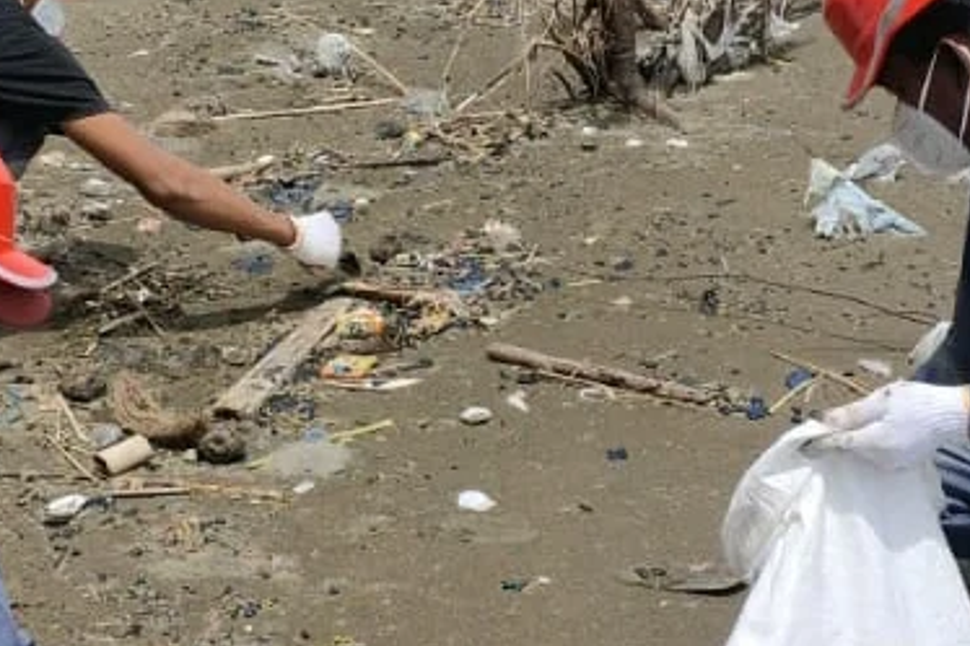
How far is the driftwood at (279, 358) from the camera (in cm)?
432.4
